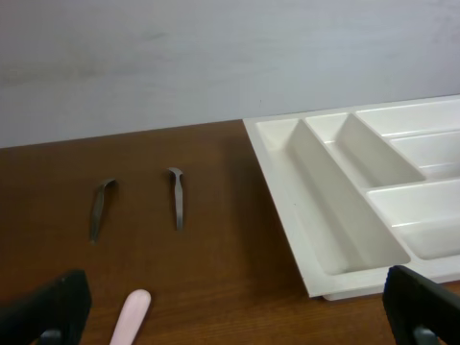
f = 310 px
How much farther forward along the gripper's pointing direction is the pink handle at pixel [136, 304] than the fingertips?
12.5 centimetres
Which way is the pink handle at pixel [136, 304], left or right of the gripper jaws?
Left
